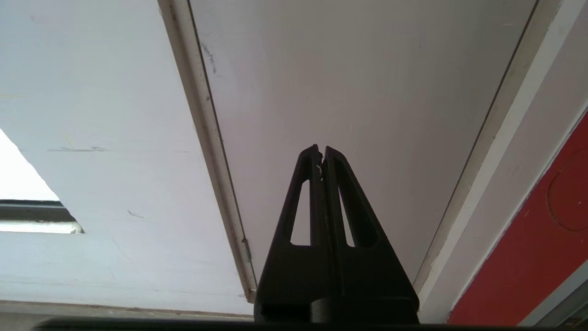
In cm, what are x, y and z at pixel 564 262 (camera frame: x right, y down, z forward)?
(46.3, 16.0, 52.1)

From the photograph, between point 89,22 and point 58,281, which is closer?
point 89,22

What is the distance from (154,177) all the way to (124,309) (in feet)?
2.599

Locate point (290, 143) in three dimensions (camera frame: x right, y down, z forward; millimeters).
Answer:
(-9, -53, 618)

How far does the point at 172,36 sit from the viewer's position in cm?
47.6

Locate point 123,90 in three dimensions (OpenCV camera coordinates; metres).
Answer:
(-0.302, -0.140, 0.533)

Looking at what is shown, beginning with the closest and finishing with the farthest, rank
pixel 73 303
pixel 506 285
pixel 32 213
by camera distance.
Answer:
pixel 506 285 < pixel 32 213 < pixel 73 303

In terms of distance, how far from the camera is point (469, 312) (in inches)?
33.02

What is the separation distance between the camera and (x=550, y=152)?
1.780ft

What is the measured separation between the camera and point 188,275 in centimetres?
94.7

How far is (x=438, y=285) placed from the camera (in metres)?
0.867

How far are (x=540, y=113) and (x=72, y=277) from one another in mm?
1367

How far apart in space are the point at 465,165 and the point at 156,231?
2.511 feet

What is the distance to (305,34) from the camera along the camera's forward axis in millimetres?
477

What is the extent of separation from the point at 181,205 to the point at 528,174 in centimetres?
73.9

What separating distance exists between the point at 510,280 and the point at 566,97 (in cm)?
40.6

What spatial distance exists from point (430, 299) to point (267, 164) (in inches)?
26.71

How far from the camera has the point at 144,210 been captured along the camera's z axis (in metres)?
0.756

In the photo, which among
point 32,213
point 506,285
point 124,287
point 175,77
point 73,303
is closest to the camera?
point 175,77

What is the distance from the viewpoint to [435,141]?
588 mm

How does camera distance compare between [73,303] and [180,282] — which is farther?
[73,303]

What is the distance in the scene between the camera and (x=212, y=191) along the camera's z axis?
68.8 centimetres

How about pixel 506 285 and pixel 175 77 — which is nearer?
pixel 175 77
